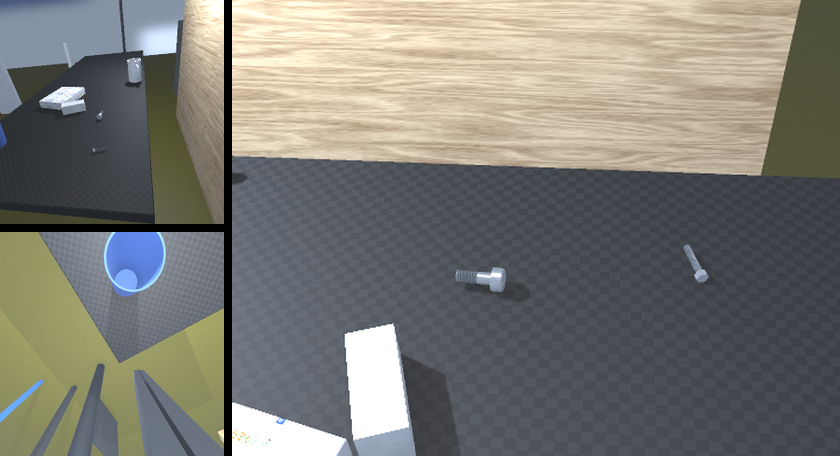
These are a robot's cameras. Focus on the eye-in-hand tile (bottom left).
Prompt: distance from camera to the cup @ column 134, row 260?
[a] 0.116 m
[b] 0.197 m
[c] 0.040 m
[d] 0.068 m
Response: b

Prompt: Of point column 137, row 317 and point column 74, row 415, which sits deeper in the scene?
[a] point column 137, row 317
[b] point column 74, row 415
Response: b

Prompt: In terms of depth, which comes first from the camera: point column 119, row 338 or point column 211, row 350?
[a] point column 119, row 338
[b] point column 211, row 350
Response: a

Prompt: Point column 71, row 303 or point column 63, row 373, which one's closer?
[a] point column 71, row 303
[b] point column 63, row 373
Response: a

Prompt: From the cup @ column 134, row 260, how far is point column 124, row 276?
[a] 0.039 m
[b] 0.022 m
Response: a

